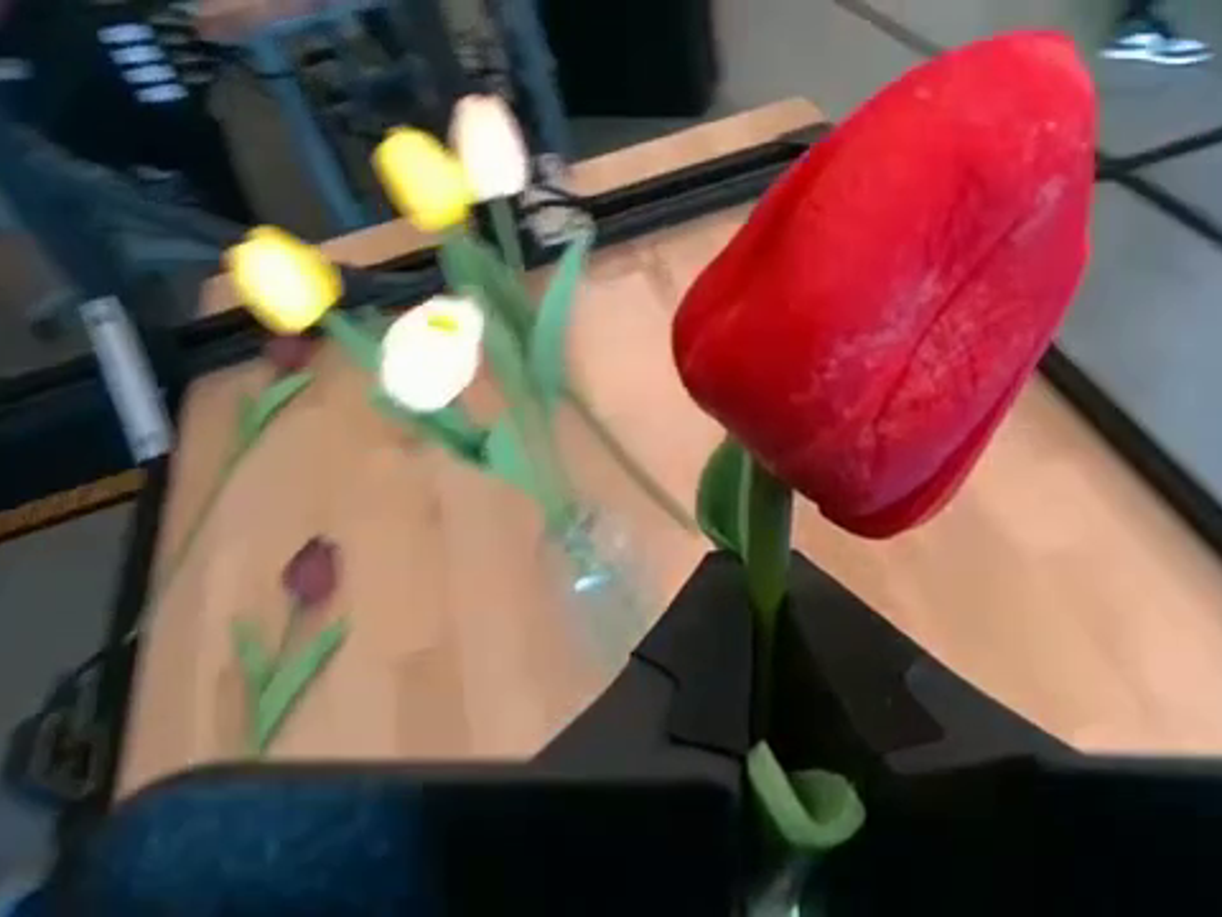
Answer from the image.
[request] Looking at this photo, what's the depth of the red tulip at (902, 281)? A rough figure will do. Reply in plain English.
[reply] Along the camera's viewing axis, the red tulip at (902, 281) is 8 centimeters out.
[request] Let's figure out how wide the red tulip at (902, 281) is. A rough figure will do. Reply in plain English.
[reply] The estimated width of the red tulip at (902, 281) is 3 centimeters.
[request] How big is the red tulip at (902, 281) along its longest side? A rough figure will do. Reply in plain English.
[reply] Judging from the image, the red tulip at (902, 281) is about 5 centimeters long.
